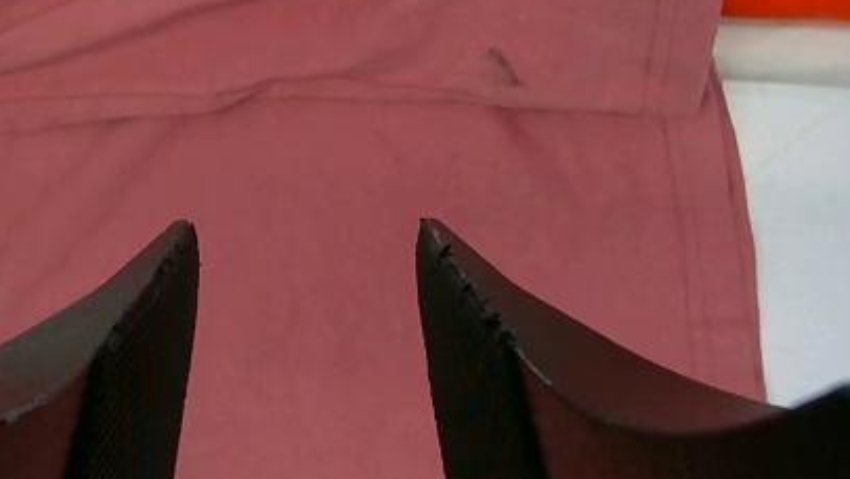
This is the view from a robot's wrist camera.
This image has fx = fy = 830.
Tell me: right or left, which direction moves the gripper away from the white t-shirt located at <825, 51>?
left

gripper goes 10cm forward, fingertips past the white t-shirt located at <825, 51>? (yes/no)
no

